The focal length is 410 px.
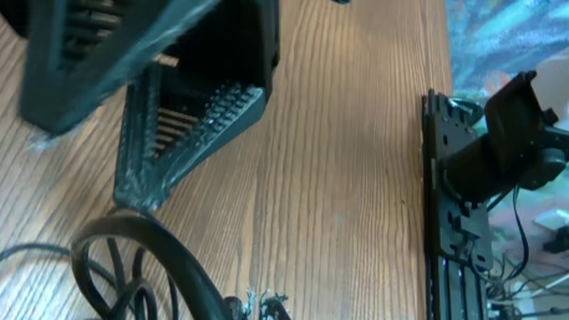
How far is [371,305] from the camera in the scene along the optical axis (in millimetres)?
385

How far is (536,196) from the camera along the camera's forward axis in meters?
1.373

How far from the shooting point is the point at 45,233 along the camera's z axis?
0.965 ft

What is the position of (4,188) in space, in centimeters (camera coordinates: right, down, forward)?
(-21.8, 2.2, 29.7)

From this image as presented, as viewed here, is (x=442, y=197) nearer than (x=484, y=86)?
Yes

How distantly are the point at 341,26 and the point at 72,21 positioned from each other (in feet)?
1.738

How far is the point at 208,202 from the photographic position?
0.367 meters

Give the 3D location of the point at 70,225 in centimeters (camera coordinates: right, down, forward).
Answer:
(-16.9, 5.2, 30.4)

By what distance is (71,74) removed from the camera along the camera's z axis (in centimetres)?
10.3

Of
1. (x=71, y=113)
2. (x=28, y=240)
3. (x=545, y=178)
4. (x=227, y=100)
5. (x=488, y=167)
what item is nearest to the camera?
(x=71, y=113)

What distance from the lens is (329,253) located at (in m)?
0.395

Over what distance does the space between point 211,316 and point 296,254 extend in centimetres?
31.7

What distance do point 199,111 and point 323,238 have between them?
0.255 metres

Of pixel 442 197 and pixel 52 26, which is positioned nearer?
pixel 52 26

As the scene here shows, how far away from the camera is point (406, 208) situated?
0.469m

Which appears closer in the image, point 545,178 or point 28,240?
point 28,240

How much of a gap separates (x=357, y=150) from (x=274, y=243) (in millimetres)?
170

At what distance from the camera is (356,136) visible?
1.621 feet

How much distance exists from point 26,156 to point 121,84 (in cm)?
27.0

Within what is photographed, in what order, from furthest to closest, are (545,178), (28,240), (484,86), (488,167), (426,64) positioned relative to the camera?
(484,86)
(426,64)
(488,167)
(545,178)
(28,240)

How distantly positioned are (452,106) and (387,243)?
0.241m

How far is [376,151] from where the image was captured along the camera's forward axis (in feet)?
1.627

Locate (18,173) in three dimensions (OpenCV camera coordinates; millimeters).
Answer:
(-213, 11, 306)
